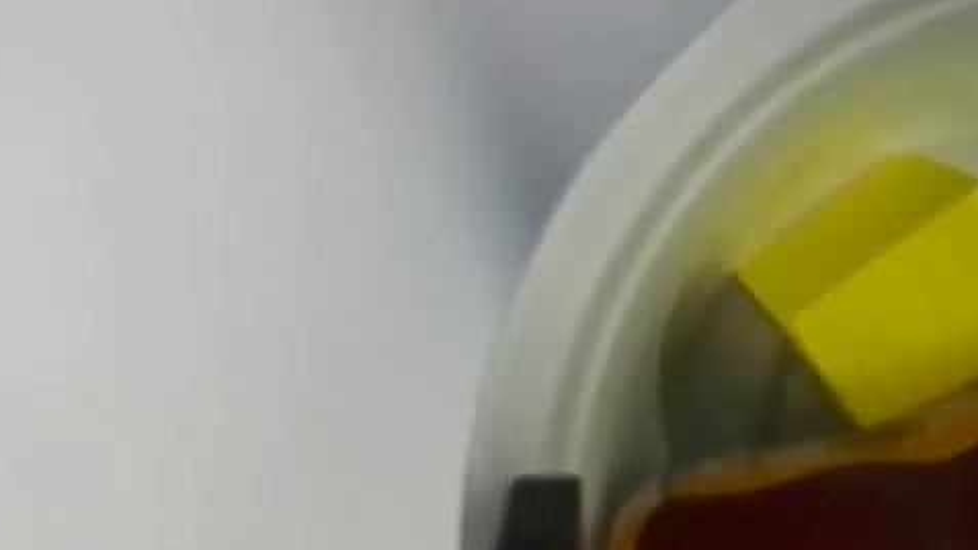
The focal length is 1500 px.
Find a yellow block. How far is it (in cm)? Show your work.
Location: (894, 284)
Opposite edges: (835, 195), (967, 385)
Apparent span = sqrt((967 - 835)^2 + (385 - 195)^2) = 231 px
Actual span: about 3.1 cm
Depth = focal length * actual span / apparent span = 1500 * 3.1 / 231 = 20.1 cm
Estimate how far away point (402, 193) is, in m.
0.220
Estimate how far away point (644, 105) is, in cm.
15.8
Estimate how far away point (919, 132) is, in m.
0.200
